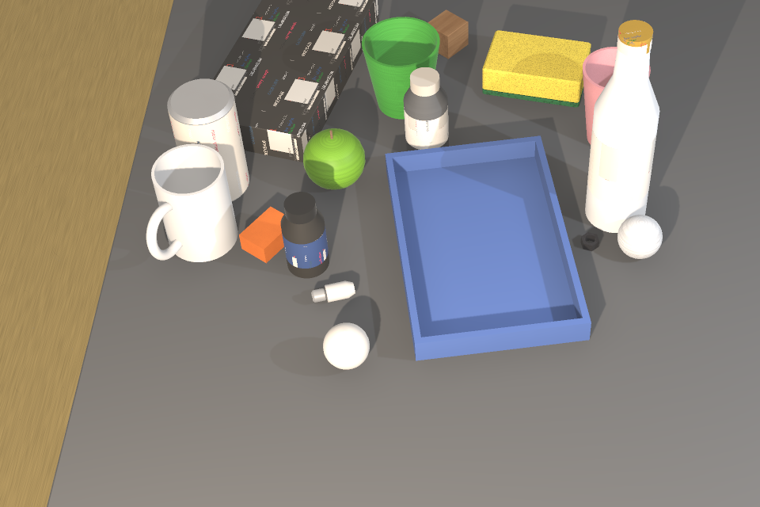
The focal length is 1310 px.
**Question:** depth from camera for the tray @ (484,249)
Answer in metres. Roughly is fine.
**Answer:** 1.3 m

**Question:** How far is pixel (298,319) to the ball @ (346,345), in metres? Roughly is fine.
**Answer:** 0.1 m

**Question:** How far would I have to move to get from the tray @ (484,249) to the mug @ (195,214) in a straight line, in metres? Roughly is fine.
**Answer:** 0.3 m

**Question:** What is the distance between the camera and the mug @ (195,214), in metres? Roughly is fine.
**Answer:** 1.3 m

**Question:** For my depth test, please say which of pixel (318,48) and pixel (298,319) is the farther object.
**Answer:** pixel (318,48)

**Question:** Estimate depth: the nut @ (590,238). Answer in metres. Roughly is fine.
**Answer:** 1.3 m

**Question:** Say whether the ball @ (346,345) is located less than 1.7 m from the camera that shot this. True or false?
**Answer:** true

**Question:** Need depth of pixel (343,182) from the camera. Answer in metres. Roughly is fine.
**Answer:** 1.3 m

